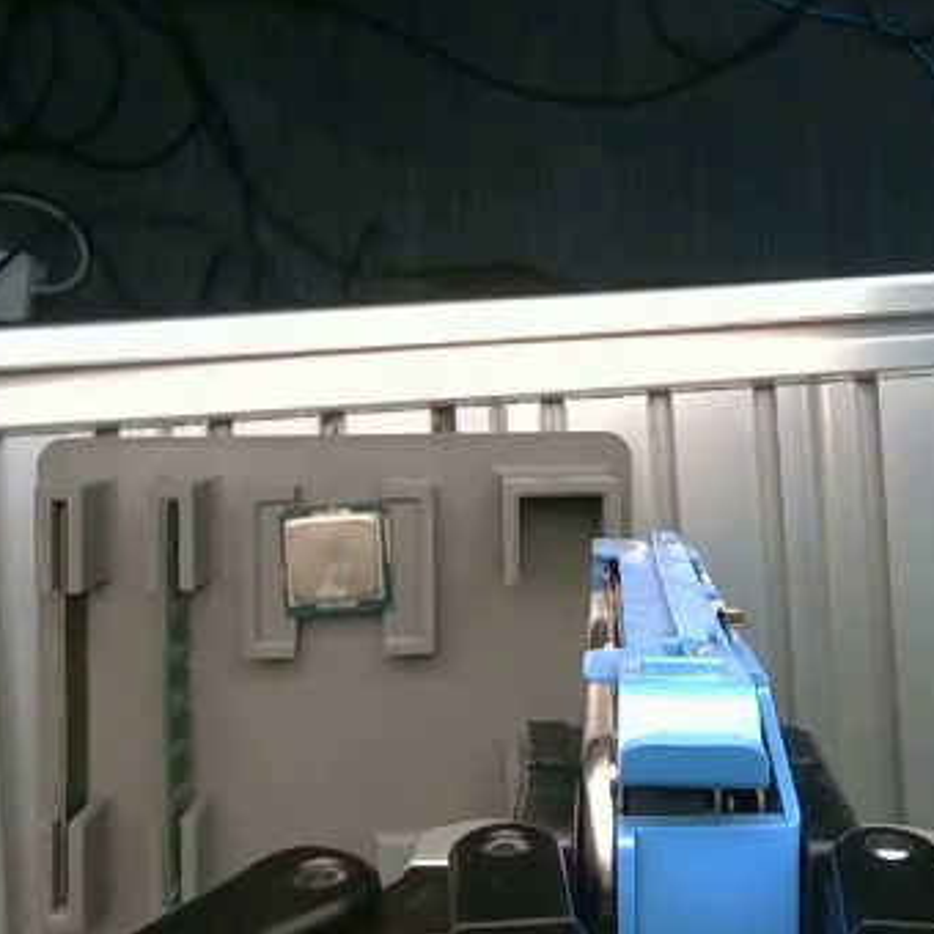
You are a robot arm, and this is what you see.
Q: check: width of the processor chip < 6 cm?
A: yes
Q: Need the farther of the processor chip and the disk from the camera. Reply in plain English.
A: The processor chip is more distant.
